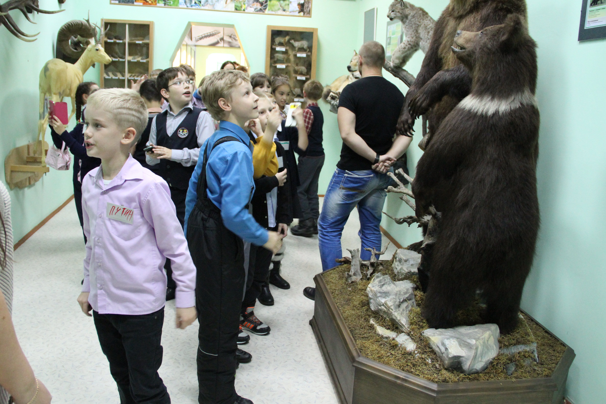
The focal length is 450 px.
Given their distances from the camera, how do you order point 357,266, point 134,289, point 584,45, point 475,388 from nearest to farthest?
point 134,289 → point 475,388 → point 584,45 → point 357,266

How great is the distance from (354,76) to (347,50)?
2660mm

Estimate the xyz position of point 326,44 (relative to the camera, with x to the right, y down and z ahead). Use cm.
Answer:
(34, -227, 652)

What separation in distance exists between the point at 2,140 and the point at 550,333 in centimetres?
416

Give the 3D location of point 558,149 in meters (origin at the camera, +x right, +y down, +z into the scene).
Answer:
(1.26, -0.26, 2.24)

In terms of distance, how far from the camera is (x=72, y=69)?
180 inches

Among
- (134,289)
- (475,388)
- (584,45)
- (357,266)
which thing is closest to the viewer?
(134,289)

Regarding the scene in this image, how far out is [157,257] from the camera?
4.99ft

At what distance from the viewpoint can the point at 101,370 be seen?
2.31 meters

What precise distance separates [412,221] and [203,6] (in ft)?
16.3

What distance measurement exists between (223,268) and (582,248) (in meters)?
1.62

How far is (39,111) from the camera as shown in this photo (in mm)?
4558

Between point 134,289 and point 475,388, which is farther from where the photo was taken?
point 475,388

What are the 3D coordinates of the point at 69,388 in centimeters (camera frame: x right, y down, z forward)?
(-112, 89, 215)

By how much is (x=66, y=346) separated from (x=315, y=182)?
322 cm

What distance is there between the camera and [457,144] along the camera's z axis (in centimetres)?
180

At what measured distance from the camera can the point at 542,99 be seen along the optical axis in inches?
92.8

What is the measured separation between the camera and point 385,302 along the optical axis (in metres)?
2.19

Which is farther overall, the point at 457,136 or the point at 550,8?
the point at 550,8

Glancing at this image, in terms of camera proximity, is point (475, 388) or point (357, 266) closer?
point (475, 388)

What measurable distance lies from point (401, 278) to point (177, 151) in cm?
156

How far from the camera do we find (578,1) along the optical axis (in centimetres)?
209

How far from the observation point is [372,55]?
2849 millimetres
